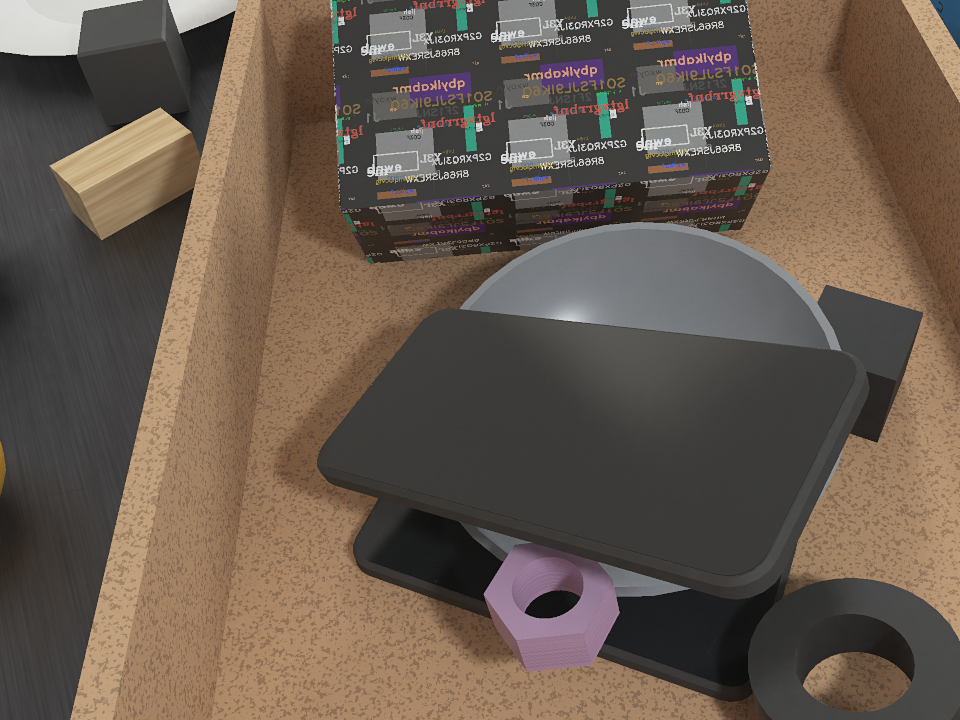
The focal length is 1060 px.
Please compute the straight-line distance between the block located at (x=134, y=60) and the nut located at (x=560, y=633). Report lengths in mm. Answer: 395
Please compute the straight-line distance between the box located at (x=541, y=120) and the surface at (x=867, y=79). Report lengths in mm. Answer: 180
Please compute the straight-line distance between the surface at (x=244, y=237) and the surface at (x=395, y=191). Report lengths in mm. Answer: 67
Please compute the straight-line distance between the surface at (x=569, y=647) and the surface at (x=537, y=481). Report lengths in mm. Answer: 47
Please compute the straight-line distance between the surface at (x=446, y=557) and the surface at (x=410, y=254). Report lengths in mm. Answer: 155
hey which is further back, the block located at (x=134, y=60) or the box located at (x=541, y=120) Answer: block
